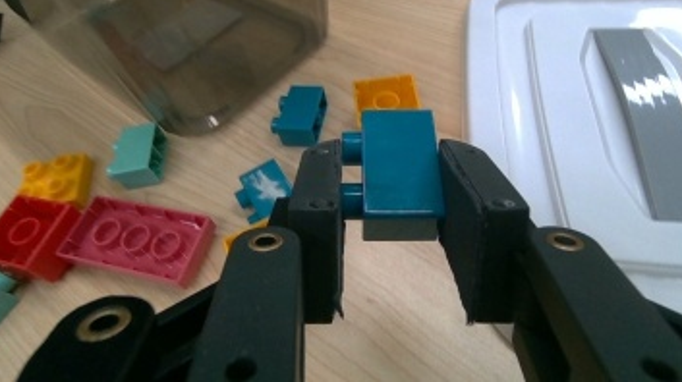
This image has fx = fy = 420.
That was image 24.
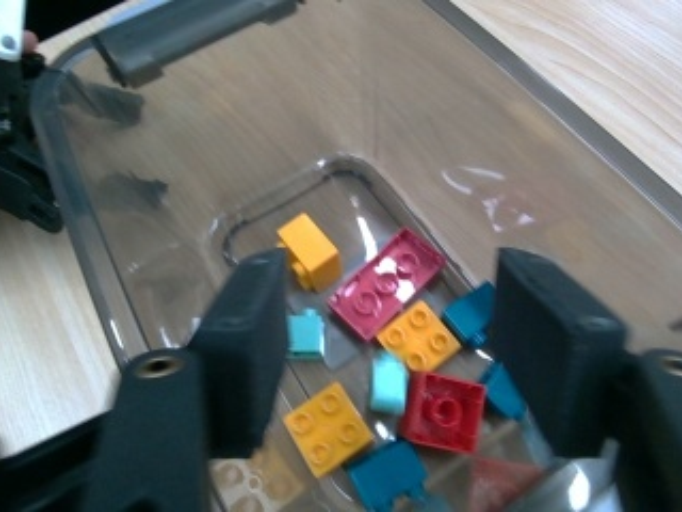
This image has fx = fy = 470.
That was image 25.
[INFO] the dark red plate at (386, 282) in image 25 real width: 3.0cm.
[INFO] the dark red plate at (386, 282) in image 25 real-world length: 6.3cm.
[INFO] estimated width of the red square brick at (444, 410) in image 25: 3.4cm.
